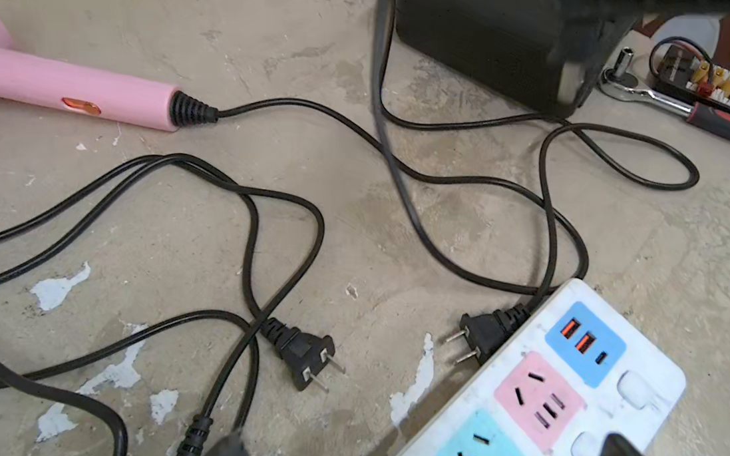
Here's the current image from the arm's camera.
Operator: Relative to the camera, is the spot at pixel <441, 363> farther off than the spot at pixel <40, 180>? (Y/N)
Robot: N
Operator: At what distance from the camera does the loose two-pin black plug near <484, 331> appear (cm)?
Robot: 25.2cm
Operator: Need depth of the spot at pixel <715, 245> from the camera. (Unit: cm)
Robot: 30.0cm
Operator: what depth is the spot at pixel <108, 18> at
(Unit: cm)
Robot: 44.6cm
